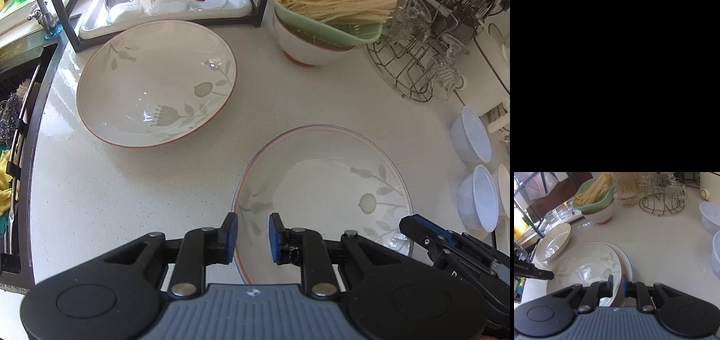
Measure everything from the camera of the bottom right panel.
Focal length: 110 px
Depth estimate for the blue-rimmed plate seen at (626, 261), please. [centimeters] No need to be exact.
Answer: 18
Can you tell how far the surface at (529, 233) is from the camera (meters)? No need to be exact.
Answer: 0.61
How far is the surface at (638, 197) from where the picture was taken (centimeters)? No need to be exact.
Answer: 38
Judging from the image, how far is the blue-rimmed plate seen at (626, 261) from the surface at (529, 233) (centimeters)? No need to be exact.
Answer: 83
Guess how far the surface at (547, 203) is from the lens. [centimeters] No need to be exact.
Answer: 39
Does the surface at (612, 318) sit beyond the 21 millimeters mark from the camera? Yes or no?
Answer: Yes.
